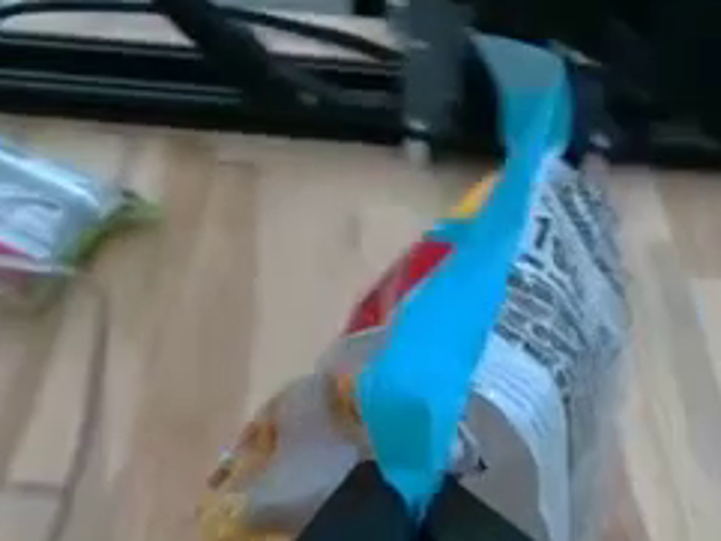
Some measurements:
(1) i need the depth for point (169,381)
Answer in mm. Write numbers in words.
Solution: four hundred thirty-six millimetres
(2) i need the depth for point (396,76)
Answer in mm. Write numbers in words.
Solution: six hundred forty-two millimetres
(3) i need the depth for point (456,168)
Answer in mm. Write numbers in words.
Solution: five hundred ninety-five millimetres
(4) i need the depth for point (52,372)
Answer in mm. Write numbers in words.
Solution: four hundred thirty-four millimetres
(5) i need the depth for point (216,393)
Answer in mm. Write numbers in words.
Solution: four hundred thirty-three millimetres
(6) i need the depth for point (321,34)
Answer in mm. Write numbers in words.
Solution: six hundred ninety-three millimetres
